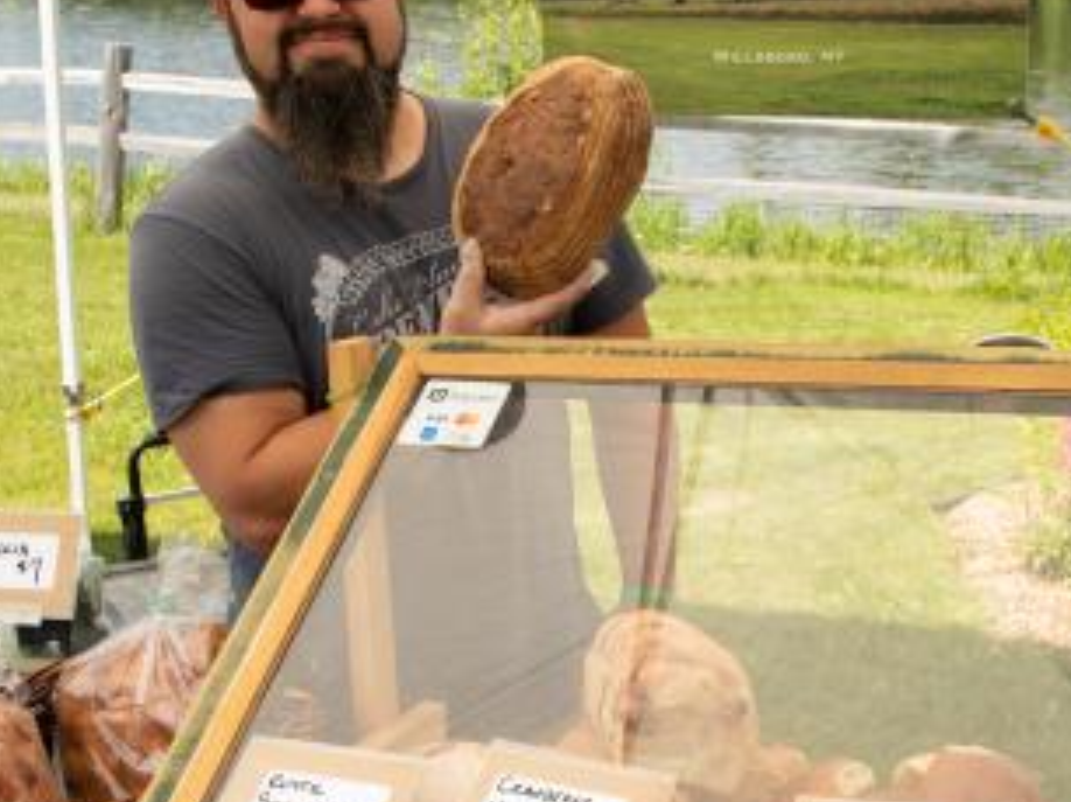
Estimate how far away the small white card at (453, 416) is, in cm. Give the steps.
Edges: (403, 420), (520, 419)
Actual span ~ 10.1 cm
Apparent span = sqrt((520 - 403)**2 + (420 - 419)**2) = 117 px
Focal length ~ 1770 px
Distance from the camera = focal length * actual span / apparent span = 1770 * 10.1 / 117 = 152.8 cm
